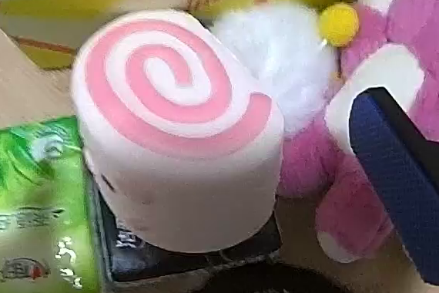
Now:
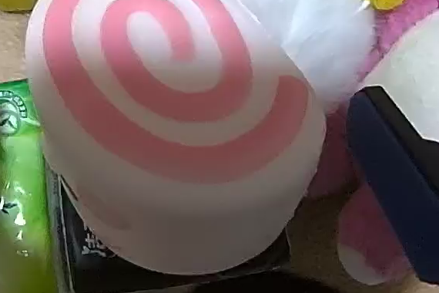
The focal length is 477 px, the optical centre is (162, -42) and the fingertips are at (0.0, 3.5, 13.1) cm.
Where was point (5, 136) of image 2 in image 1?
[53, 159]
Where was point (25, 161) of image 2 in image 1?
[70, 177]
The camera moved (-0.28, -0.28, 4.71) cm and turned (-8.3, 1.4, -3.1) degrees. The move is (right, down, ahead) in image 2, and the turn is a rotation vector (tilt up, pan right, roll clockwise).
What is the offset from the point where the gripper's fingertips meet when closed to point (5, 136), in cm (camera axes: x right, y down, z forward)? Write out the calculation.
Same point in image 1: (53, 159)
Lens distortion: significant, but it mostly cancels in the depth
Corrected for the turn = (53, 159) rotated by (8.3, -1.4, 3.1) degrees = (38, 77)
Shift in y = 77 - 136 = -59 px
Pixels from centre = 77 - (-42) = 119 px
Depth = (focal length * move down - pixels from centre * move ahead) / shift = (477 * (-0.28) - 119 * 4.71) / (-59) = (-133.56 - 560.49) / (-59) = -694.05 / (-59) = 11.8 cm
Right of the camera: about -4.3 cm
Down from the camera: about 4.8 cm
From the fingertips = (right, down, depth) - fingertips = (-4.3, 4.8, 11.8) - (0.0, 3.5, 13.1) = (-4.3, 1.3, -1.3) cm
Between the fingers? maybe
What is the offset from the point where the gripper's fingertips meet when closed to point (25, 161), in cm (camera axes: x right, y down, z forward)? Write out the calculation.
Same point in image 1: (70, 177)
Lens distortion: significant, but it mostly cancels in the depth
Corrected for the turn = (70, 177) rotated by (8.3, -1.4, 3.1) degrees = (54, 94)
Shift in y = 94 - 161 = -67 px
Pixels from centre = 94 - (-42) = 136 px
Depth = (focal length * move down - pixels from centre * move ahead) / shift = (477 * (-0.28) - 136 * 4.71) / (-67) = (-133.56 - 640.56) / (-67) = -774.12 / (-67) = 11.6 cm
Right of the camera: about -3.7 cm
Down from the camera: about 5.4 cm
From the fingertips = (right, down, depth) - fingertips = (-3.7, 5.4, 11.6) - (0.0, 3.5, 13.1) = (-3.7, 1.9, -1.5) cm
Between the fingers? maybe
